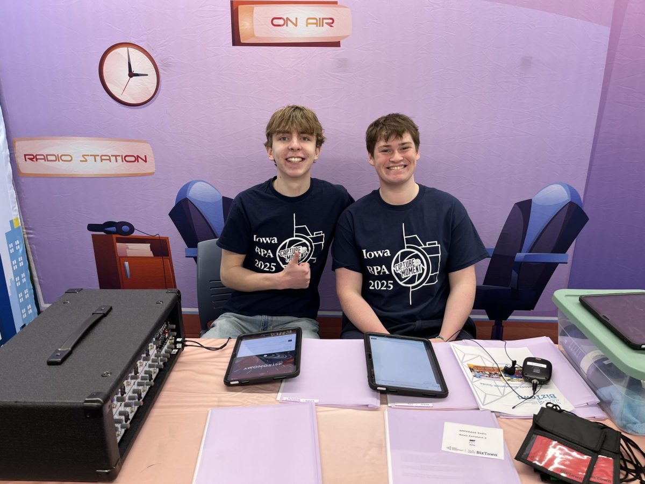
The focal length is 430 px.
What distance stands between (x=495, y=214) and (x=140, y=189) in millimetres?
1702

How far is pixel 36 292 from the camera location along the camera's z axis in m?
2.25

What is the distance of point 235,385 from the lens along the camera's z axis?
43.1 inches

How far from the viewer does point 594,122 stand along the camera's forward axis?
1857 mm

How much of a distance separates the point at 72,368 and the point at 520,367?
1087mm

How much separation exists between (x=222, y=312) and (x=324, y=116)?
0.98 meters

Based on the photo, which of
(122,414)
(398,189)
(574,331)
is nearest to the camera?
(122,414)

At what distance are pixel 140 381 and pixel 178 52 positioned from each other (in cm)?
143

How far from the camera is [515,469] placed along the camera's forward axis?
0.85m

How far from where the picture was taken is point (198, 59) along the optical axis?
6.08 feet

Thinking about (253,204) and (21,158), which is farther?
(21,158)

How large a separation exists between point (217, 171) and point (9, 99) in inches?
39.0

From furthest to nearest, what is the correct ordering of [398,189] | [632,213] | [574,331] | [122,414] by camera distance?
[632,213] → [398,189] → [574,331] → [122,414]

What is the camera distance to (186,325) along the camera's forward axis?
2256 mm

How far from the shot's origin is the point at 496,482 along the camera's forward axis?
2.68ft

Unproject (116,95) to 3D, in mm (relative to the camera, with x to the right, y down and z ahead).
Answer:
(-927, -658, 1917)

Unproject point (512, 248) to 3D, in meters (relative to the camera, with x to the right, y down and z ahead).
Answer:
(0.92, 0.03, 2.05)

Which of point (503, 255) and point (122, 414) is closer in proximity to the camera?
point (122, 414)

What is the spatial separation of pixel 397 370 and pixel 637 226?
1586 millimetres

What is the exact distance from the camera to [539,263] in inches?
81.0

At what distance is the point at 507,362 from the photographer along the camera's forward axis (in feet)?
3.84

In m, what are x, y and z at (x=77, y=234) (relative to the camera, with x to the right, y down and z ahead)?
(-1.23, -0.04, 2.13)
